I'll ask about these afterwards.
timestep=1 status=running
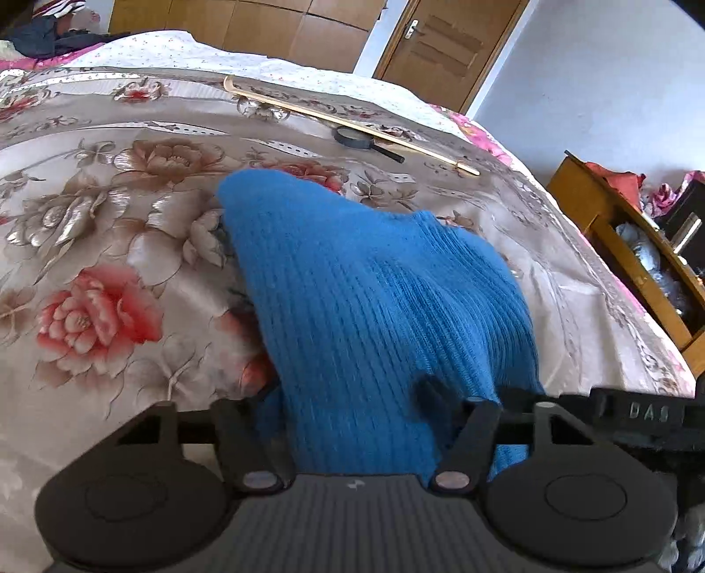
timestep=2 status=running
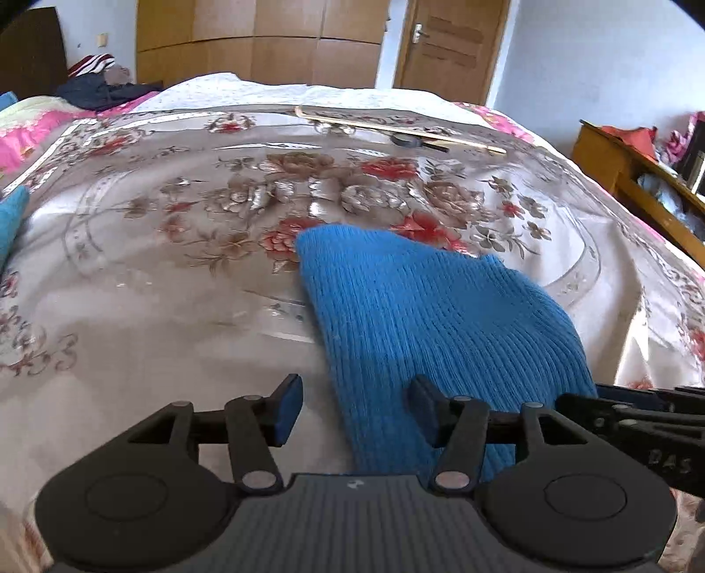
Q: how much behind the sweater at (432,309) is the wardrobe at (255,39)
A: 130.5 centimetres.
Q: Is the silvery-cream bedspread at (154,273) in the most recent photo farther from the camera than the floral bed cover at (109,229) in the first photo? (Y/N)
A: Y.
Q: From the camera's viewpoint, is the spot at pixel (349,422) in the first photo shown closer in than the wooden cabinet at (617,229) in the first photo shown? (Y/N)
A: Y.
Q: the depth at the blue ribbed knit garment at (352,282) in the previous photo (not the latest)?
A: 15.1 centimetres.
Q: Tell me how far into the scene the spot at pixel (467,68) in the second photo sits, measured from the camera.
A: 224.2 centimetres.
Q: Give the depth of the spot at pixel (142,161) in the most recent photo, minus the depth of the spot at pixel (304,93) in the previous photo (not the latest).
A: -15.7 centimetres.
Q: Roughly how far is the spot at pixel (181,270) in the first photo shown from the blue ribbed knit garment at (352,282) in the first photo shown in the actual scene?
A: 10.5 centimetres.
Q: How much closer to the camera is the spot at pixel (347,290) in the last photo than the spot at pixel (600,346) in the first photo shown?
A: 8.2 centimetres.
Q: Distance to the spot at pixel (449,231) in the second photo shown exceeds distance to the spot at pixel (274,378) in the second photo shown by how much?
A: 16.6 centimetres.
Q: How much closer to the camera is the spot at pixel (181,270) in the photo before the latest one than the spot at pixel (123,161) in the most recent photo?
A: 23.4 centimetres.
